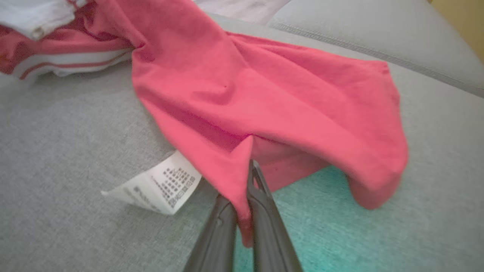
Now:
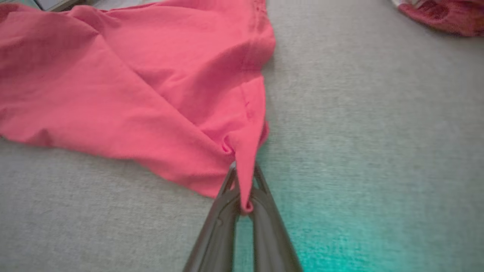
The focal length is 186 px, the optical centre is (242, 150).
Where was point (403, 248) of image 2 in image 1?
out of view
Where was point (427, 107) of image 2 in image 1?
out of view
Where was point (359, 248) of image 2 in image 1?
out of view
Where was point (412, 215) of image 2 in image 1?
out of view
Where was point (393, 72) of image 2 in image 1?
out of view
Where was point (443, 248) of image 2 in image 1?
out of view
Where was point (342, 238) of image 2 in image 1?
out of view
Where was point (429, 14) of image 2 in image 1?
out of view
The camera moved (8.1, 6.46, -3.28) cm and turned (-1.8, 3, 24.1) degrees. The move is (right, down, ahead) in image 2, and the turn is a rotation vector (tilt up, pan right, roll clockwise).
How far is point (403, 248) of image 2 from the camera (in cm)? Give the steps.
Match in image 1: out of view, so can't triangulate
Depth by eye ≈ 7.9 cm
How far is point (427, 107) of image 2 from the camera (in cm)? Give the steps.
Match in image 1: out of view, so can't triangulate
Depth by eye ≈ 10.9 cm
